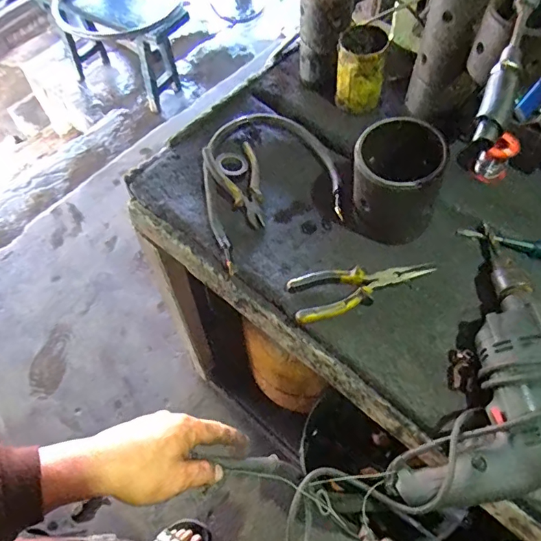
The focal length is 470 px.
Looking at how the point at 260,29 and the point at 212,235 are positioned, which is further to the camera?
the point at 260,29

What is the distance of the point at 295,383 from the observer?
0.951 meters

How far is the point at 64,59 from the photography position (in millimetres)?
2083

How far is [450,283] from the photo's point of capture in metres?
0.614

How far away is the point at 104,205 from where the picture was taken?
1.596 m

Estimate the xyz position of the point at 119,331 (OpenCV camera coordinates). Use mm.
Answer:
(-452, 183, 1397)

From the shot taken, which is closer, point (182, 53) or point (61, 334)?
point (61, 334)

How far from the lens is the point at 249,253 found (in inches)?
25.66

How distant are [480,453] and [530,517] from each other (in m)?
0.094

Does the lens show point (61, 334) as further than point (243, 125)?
Yes

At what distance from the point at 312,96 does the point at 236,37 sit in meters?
1.848

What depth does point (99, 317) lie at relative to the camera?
1412mm

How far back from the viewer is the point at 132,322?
1.412 meters

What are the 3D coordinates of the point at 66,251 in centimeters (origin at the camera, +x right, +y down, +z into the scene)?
(-66.0, -6.1, 151.8)

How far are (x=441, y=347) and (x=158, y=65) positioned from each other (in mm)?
2078

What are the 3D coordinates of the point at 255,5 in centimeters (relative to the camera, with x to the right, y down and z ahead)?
(-7.6, -136.9, 241.6)

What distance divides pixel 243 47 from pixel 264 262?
1.946m

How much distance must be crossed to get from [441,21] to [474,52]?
0.204 feet

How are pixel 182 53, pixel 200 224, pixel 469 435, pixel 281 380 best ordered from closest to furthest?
pixel 469 435 → pixel 200 224 → pixel 281 380 → pixel 182 53

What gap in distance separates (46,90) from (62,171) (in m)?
0.501

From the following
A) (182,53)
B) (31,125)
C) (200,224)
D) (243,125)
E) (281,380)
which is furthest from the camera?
(31,125)

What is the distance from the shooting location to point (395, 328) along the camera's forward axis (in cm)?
59.5

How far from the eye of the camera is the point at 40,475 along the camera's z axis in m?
0.364
